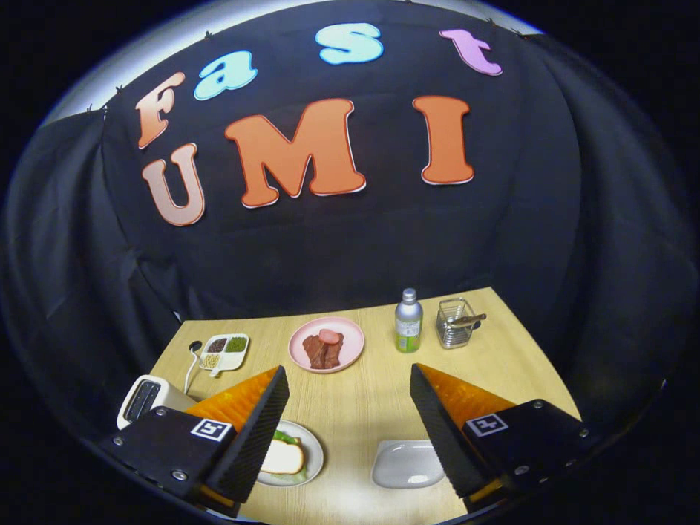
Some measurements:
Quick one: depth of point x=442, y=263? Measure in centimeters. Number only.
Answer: 71.6
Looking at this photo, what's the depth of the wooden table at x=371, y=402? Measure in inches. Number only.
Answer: 16.8
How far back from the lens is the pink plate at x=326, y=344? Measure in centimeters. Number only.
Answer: 58.6
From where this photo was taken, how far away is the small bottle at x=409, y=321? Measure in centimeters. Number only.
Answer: 48.6
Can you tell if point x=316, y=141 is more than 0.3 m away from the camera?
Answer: yes
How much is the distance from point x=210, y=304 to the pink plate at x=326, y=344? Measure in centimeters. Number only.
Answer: 66.3
